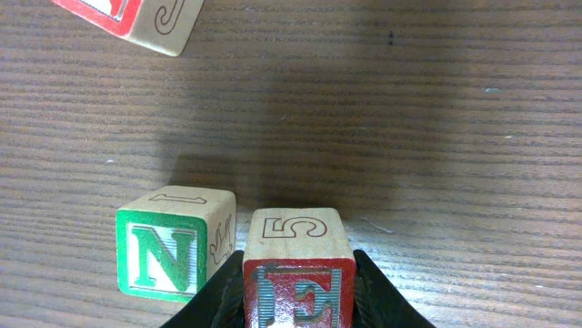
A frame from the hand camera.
Prompt: How far off is the point at x=132, y=288 from whoever took this picture? Tell me briefly.
Response: Roughly 0.093 m from the viewpoint.

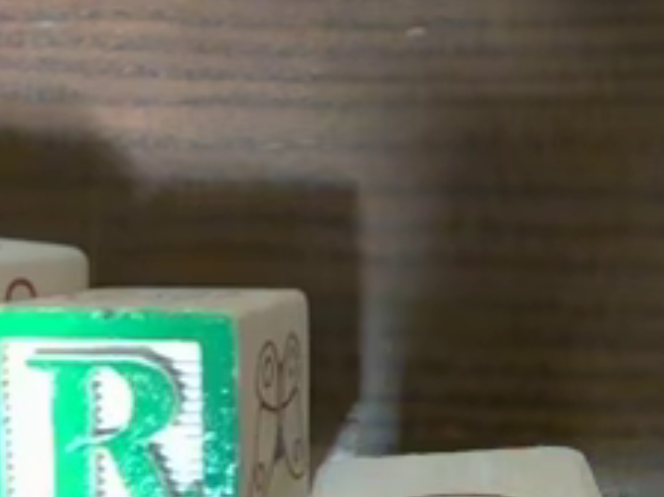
Prompt: How far off is the point at x=248, y=25 from whoever took this picture? Tell me briefly.
Response: Roughly 0.130 m from the viewpoint.

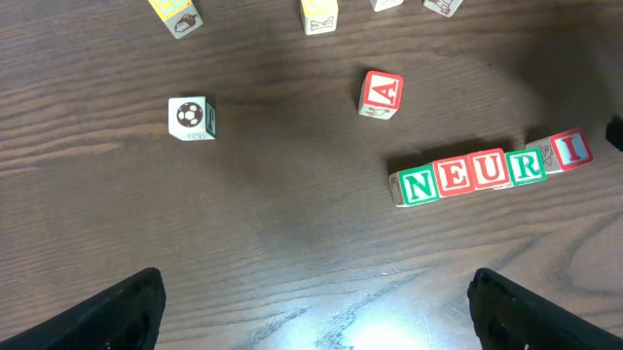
Prompt: How far off is the point at x=297, y=297 from whoever took this picture? Tell me briefly.
Response: Roughly 0.269 m from the viewpoint.

